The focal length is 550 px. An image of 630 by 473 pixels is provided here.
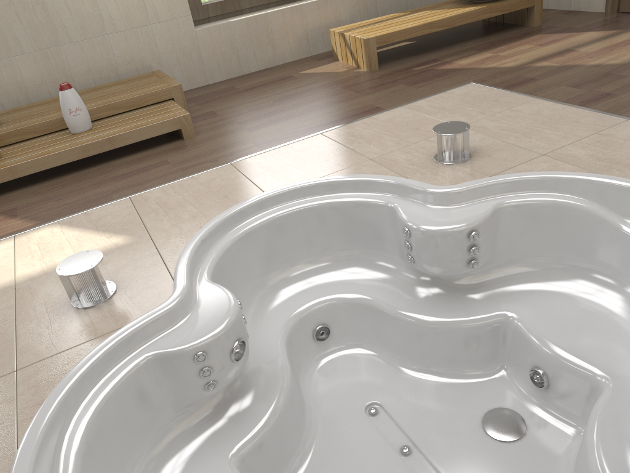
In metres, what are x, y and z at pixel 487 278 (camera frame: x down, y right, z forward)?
(0.16, 0.67, 2.12)

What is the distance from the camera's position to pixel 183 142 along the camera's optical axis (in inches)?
120

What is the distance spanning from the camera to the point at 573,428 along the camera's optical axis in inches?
71.4

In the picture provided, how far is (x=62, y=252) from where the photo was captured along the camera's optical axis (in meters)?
2.13

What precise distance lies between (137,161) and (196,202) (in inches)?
30.1

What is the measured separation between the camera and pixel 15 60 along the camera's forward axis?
355 cm

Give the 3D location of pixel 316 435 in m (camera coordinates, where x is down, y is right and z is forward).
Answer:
(0.72, 0.01, 1.97)

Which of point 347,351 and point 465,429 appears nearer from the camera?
point 465,429

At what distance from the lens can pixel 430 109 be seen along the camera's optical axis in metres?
2.87

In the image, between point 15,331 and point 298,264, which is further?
point 298,264

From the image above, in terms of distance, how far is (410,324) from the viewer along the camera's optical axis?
2.09m

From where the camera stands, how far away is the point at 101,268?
1968 millimetres

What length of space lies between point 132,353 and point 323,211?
99cm

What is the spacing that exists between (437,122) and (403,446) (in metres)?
1.54

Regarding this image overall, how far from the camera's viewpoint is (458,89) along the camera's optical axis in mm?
3076

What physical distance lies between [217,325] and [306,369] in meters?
0.70

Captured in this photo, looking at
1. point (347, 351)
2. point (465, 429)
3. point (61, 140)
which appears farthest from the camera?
point (61, 140)

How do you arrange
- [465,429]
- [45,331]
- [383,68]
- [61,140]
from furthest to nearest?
[383,68] → [61,140] → [465,429] → [45,331]

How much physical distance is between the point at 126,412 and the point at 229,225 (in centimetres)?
83

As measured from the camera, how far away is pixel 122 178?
2720 mm

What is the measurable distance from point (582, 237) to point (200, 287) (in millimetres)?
1381

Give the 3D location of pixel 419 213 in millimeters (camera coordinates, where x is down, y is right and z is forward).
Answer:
(-86, 392, 2037)

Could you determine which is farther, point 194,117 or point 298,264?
point 194,117
